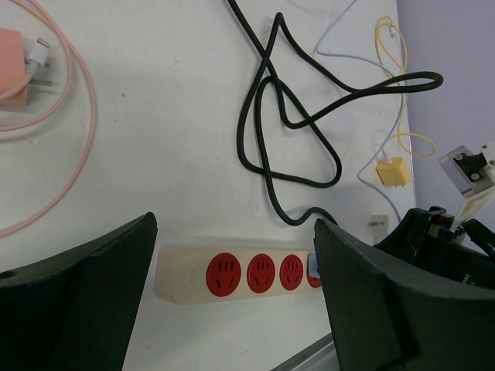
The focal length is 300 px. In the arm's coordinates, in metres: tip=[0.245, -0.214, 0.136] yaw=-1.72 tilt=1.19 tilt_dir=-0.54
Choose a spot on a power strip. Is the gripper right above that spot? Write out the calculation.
Power strip: pixel (195, 274)
Where the gripper would land: (131, 226)
Offset right in the image ≈ 0.043 m
Offset up in the image ≈ -0.038 m
Image right, in the arm's axes = (cos(yaw), sin(yaw)) = (cos(-1.72), sin(-1.72)) = (-0.149, -0.989)
Image up, in the arm's axes = (-sin(yaw), cos(yaw)) = (0.989, -0.149)
Move = offset right × image right + offset up × image up = 0.043 × (-0.149, -0.989) + (-0.038) × (0.989, -0.149) = (-0.044, -0.037) m
Goal = tip + move = (0.245, -0.214) + (-0.044, -0.037) = (0.201, -0.251) m
Length of the move = √((-0.044)² + (-0.037)²) = 0.057 m
Lined up (within 0.02 m)? 0.057 ≥ 0.02, so no
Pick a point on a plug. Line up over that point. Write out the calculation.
Plug: pixel (392, 171)
Where the gripper would land: (131, 226)
Offset right in the image ≈ 0.426 m
Offset up in the image ≈ 0.101 m
Image right, in the arm's axes = (cos(yaw), sin(yaw)) = (cos(-1.72), sin(-1.72)) = (-0.149, -0.989)
Image up, in the arm's axes = (-sin(yaw), cos(yaw)) = (0.989, -0.149)
Move = offset right × image right + offset up × image up = 0.426 × (-0.149, -0.989) + 0.101 × (0.989, -0.149) = (0.036, -0.436) m
Goal = tip + move = (0.245, -0.214) + (0.036, -0.436) = (0.281, -0.650) m
Length of the move = √(0.036² + (-0.436)²) = 0.437 m
Already lined up (within 0.02 m)? 0.437 ≥ 0.02, so no
